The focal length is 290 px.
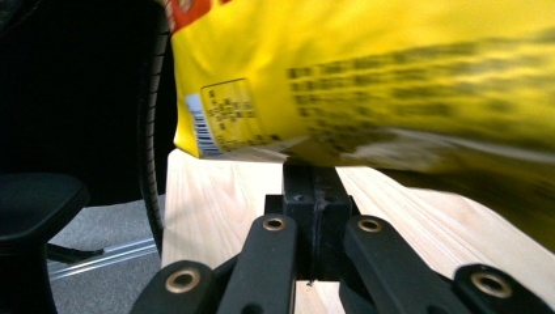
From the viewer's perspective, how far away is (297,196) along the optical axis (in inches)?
3.14

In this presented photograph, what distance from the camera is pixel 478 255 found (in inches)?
7.86

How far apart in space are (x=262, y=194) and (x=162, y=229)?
0.325 feet

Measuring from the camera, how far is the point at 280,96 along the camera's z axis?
79mm

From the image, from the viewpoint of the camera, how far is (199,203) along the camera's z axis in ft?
0.950

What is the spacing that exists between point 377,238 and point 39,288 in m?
0.378

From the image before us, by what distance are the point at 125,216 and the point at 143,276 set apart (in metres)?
0.395

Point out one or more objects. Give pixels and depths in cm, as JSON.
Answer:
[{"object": "black chair", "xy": [33, 209], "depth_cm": 22.3}]

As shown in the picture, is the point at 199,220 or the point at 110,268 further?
the point at 110,268

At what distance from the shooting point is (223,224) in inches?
10.22

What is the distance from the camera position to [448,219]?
0.763ft

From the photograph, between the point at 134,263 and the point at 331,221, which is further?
the point at 134,263

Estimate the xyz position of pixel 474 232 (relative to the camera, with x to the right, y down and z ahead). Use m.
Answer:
(0.152, 0.058, 0.217)

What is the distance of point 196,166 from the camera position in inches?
13.89

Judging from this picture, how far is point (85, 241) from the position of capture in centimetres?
118.6

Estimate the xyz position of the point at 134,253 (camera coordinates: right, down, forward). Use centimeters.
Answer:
(-55.7, 37.6, 110.4)

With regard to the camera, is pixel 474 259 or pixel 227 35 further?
pixel 474 259

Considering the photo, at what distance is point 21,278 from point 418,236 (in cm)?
35.9
